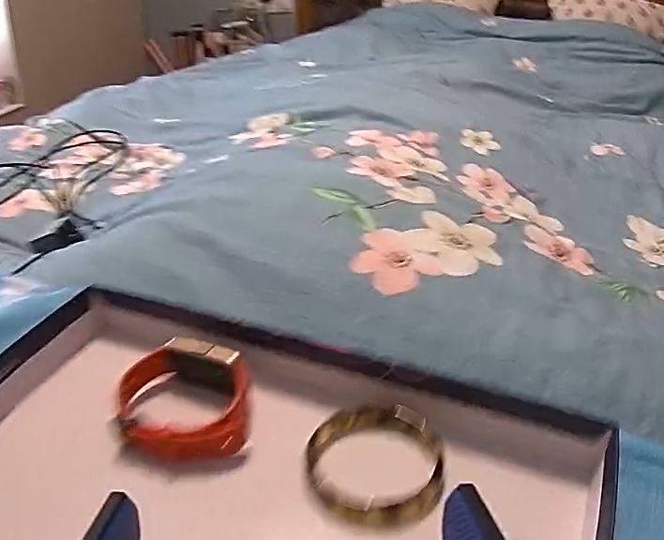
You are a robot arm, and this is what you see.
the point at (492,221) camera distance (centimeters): 60
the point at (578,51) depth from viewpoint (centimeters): 153
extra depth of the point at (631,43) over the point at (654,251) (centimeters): 86
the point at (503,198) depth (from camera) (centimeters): 70
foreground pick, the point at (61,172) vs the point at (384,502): point at (384,502)
